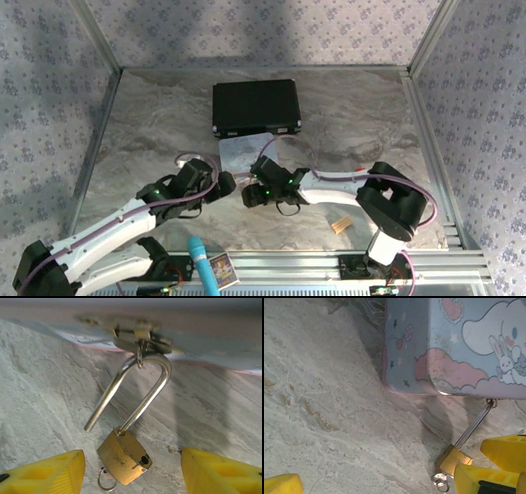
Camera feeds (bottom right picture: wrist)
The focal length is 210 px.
With respect to the gripper tips, the lateral displacement of the tin box at (473, 328) is 4cm right.
The TCP, moving up or down in the tool frame to center on the tin box at (473, 328), needs to go 6cm up.
Counting only the direction the gripper points, the tin box at (473, 328) is ahead of the jaw tips by 7cm.
